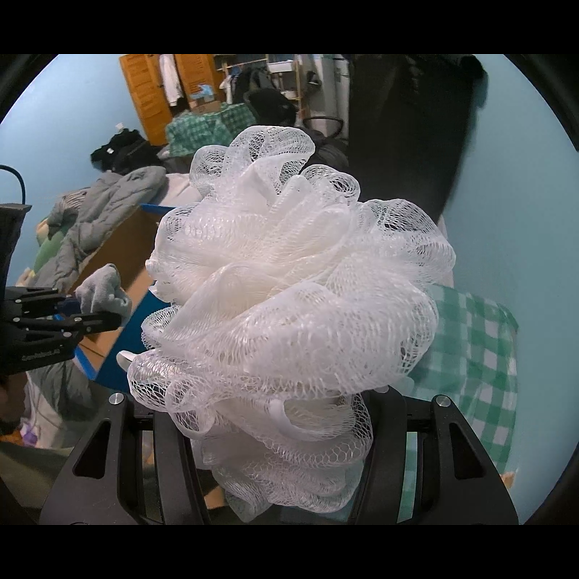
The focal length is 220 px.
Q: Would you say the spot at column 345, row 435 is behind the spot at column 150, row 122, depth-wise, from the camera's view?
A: No.
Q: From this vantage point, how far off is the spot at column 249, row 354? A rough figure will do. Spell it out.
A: Six centimetres.
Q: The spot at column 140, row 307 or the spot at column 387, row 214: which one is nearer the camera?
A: The spot at column 387, row 214.
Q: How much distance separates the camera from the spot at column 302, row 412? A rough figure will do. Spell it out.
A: Six centimetres.
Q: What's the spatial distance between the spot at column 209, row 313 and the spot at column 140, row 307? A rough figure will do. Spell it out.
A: Twenty-three centimetres.
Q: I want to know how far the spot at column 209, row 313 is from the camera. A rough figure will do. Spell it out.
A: Seven centimetres.
